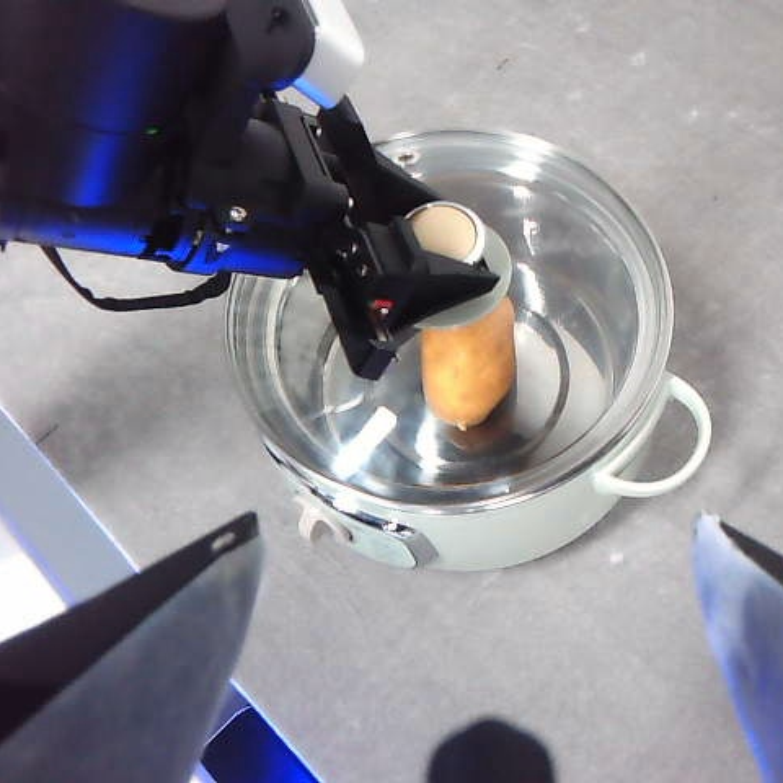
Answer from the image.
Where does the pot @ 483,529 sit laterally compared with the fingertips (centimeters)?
Should be 0.3 cm to the right.
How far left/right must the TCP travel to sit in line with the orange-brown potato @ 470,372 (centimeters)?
Close to 0.4 cm to the left.
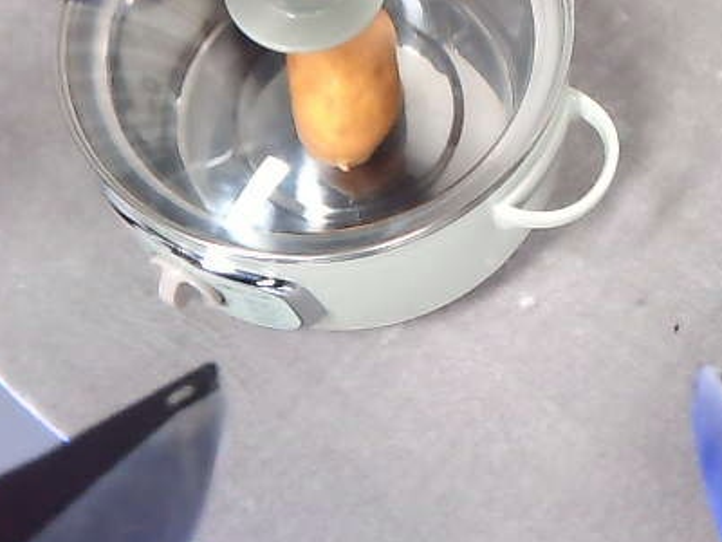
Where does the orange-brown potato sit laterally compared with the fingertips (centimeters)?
Should be 5.6 cm to the left.
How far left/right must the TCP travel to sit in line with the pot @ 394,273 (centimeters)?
Close to 3.0 cm to the left.
